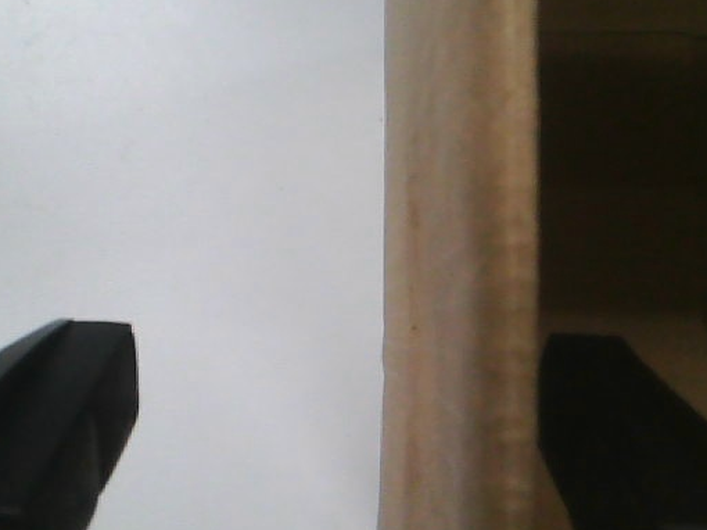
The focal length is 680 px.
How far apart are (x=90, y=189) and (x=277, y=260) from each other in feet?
0.323

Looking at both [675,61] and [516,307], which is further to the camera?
[675,61]

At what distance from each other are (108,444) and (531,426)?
2.62 inches

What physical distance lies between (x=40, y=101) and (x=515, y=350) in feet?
1.065

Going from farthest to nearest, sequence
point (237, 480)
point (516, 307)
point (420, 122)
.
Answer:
1. point (237, 480)
2. point (420, 122)
3. point (516, 307)

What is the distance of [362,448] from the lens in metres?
0.328

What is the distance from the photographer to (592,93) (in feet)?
1.133

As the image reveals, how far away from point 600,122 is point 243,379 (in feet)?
0.706

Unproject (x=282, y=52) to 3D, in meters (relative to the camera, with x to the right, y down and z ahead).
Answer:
(-0.036, -0.109, 0.345)

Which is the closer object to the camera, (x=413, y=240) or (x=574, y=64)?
(x=413, y=240)

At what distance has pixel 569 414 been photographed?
0.107m

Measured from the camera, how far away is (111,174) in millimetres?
334

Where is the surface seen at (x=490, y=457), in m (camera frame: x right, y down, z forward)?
(0.016, 0.022, 0.082)

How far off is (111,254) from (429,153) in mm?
229

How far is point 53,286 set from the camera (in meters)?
0.326

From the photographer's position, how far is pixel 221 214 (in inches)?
13.17

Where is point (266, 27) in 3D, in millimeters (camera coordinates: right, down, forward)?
(-44, -122, 346)

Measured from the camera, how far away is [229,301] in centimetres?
33.0

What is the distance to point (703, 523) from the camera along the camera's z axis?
0.254ft

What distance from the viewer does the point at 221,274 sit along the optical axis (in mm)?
331

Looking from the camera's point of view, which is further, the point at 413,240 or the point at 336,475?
the point at 336,475

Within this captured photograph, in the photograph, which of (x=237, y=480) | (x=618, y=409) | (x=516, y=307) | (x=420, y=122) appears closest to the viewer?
(x=516, y=307)

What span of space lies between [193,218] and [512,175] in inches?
10.84
